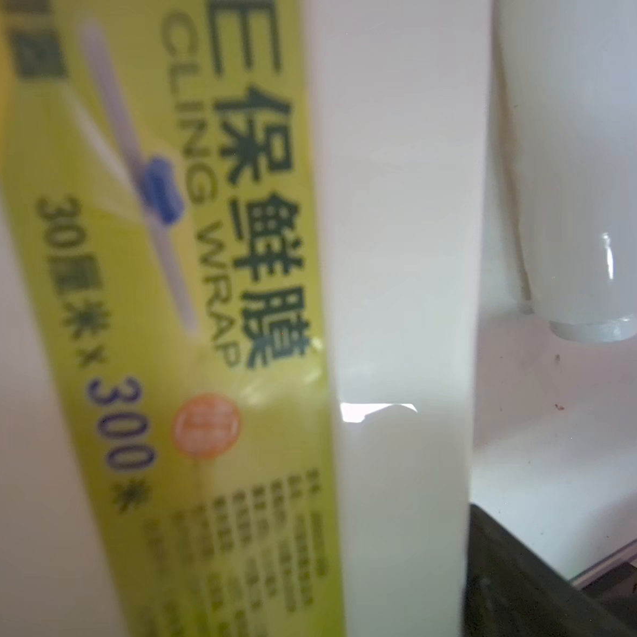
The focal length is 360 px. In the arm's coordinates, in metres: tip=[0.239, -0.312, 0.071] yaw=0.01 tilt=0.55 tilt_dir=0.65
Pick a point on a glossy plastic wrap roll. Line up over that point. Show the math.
Glossy plastic wrap roll: pixel (581, 50)
Spot straight below the gripper: (205, 432)
Error right in the image: about 0.151 m
Error up in the image: about 0.143 m
Image right, in the arm's axes = (cos(yaw), sin(yaw)) = (cos(0.01), sin(0.01)) = (1.000, 0.010)
Image up, in the arm's axes = (-sin(yaw), cos(yaw)) = (-0.010, 1.000)
Move = error right * image right + error up * image up = 0.151 * (1.000, 0.010) + 0.143 * (-0.010, 1.000) = (0.150, 0.145) m
Target = tip + move = (0.239, -0.312) + (0.150, 0.145) = (0.389, -0.167) m
Distance to move = sqrt(0.150^2 + 0.145^2) = 0.209 m
Lined up before moving (within 0.02 m)? 0.209 >= 0.02, so no
